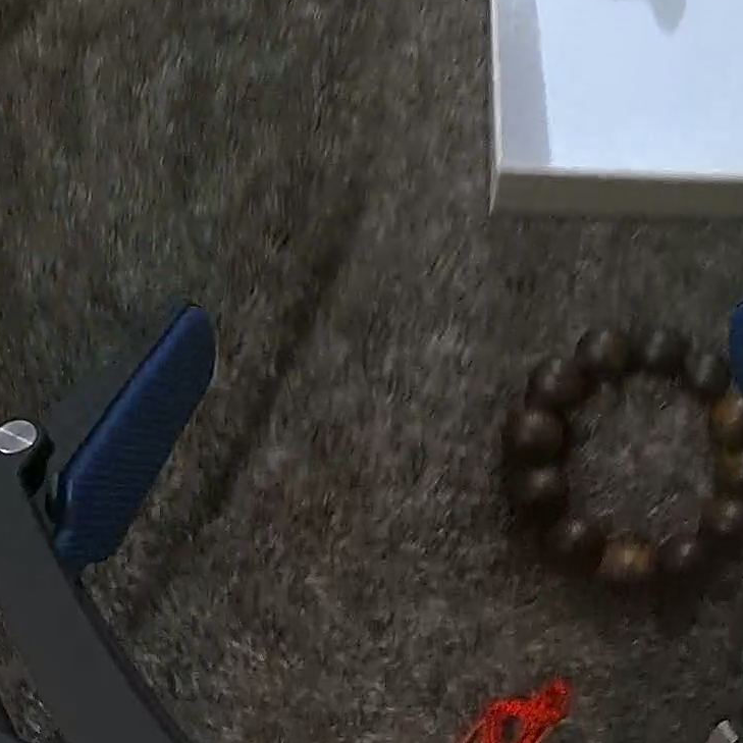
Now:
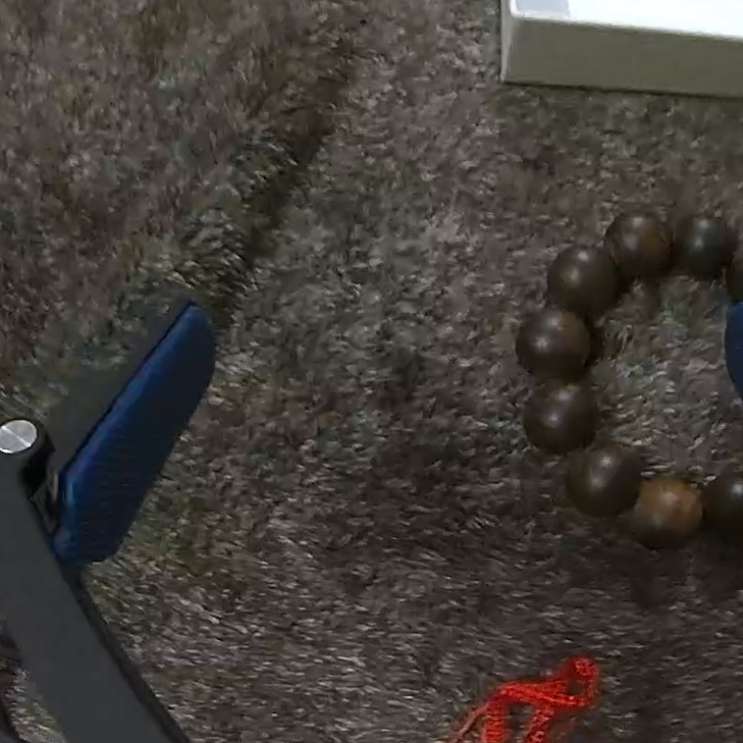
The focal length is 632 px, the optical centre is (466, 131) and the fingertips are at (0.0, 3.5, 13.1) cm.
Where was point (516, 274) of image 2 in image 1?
[503, 379]
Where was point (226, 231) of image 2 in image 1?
[265, 350]
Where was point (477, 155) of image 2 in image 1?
[470, 279]
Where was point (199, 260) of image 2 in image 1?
[242, 373]
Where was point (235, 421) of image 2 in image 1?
[275, 499]
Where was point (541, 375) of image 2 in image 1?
[523, 462]
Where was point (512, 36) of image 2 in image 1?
[499, 176]
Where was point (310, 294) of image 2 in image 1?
[334, 396]
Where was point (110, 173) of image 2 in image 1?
[155, 290]
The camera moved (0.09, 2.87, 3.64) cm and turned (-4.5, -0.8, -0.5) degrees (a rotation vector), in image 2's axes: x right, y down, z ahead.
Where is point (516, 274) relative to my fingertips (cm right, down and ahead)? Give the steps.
Same point in image 1: (503, 379)
Lens distortion: too large to triangulate
Estimated depth ≈ 17.4 cm
Right of the camera = (x - centre x) * depth / focal length = (516 - 466) * 17.4 / 632 = 1.4 cm
Down from the camera = (y - centre y) * depth / focal length = (274 - 131) * 17.4 / 632 = 3.9 cm
Offset = (right, down, depth) - fingertips = (1.4, 3.9, 17.4) - (0.0, 3.5, 13.1) = (1.4, 0.4, 4.3) cm
If I closed now, would that point be between the fingertips? no
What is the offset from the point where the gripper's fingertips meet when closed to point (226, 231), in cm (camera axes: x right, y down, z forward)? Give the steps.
Same point in image 1: (265, 350)
Lens distortion: too large to triangulate
Estimated depth ≈ 16.4 cm
Right of the camera ≈ -6.6 cm
Down from the camera ≈ 2.8 cm
Offset = (right, down, depth) - fingertips = (-6.6, 2.8, 16.4) - (0.0, 3.5, 13.1) = (-6.6, -0.7, 3.3) cm
If I closed now, would that point be between the fingertips? no
